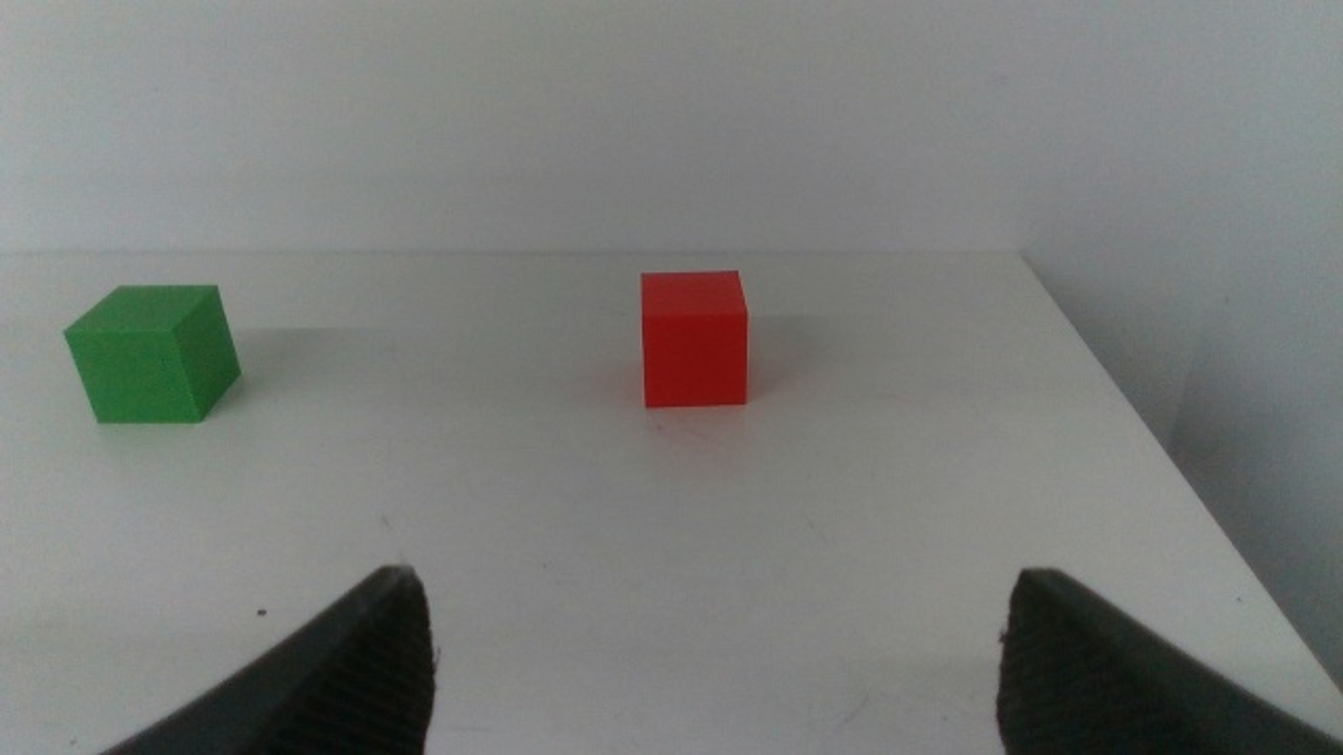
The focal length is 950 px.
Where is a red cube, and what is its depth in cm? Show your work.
Position in the image: (697, 334)
Endpoints: (693, 274), (697, 406)
Size in pixels = sqrt((697 - 693)^2 + (406 - 274)^2) = 132 px
Physical size ≈ 6.5 cm
Depth = focal length * physical size / size in pixels = 950 * 6.5 / 132 = 46.8 cm
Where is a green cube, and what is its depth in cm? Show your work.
Position in the image: (154, 351)
Endpoints: (153, 286), (153, 422)
Size in pixels = 422 - 286 = 136 px
Physical size ≈ 6.8 cm
Depth = focal length * physical size / size in pixels = 950 * 6.8 / 136 = 47.5 cm
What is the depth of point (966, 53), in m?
0.577
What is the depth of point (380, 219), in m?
0.653
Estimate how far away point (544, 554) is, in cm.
37.6
